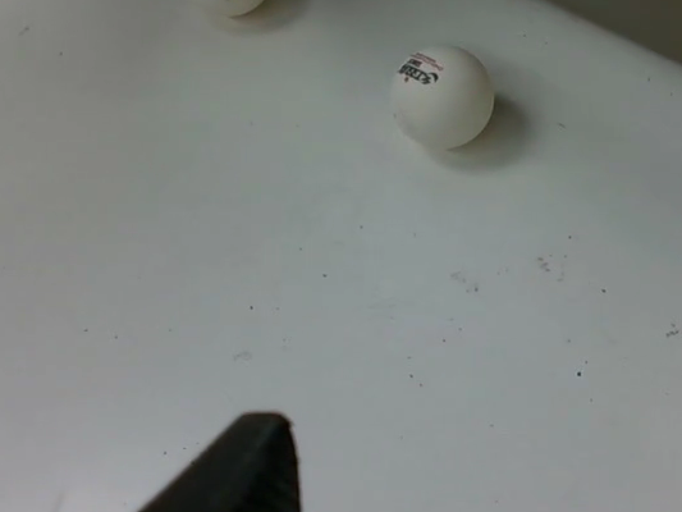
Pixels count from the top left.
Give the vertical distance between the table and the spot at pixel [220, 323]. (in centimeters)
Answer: 0.0
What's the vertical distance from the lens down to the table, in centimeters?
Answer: 36.2
